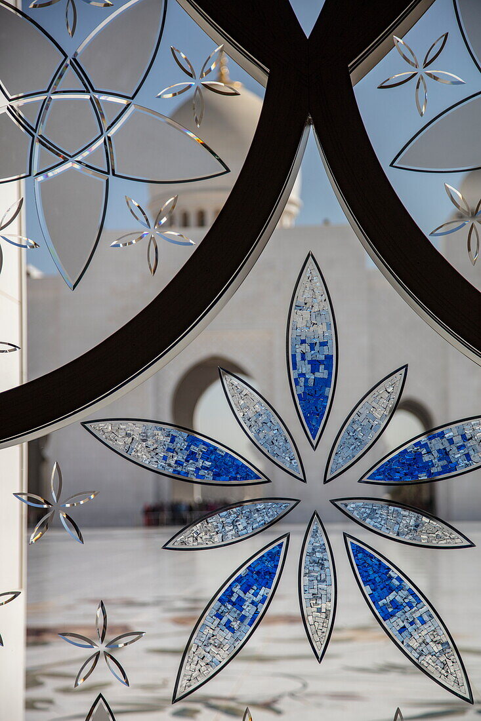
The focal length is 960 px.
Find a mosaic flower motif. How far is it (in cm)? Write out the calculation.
Position in the image: (264, 513)
Opposite edges: (300, 272), (470, 701)
Size in the image = sqrt((470 - 300)^2 + (701 - 272)^2) = 461 px
Actual size ≈ 70.4 cm
Depth = focal length * actual size / size in the image = 960 * 70.4 / 461 = 146.6 cm
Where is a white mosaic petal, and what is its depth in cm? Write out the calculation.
Position in the image: (407, 619)
Opposite edges: (345, 533), (471, 702)
Size in the image = sqrt((471 - 345)^2 + (702 - 533)^2) = 211 px
Actual size ≈ 31.8 cm
Depth = focal length * actual size / size in the image = 960 * 31.8 / 211 = 144.7 cm
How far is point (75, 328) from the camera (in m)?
1.612
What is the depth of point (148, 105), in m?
1.542
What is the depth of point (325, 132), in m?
1.431
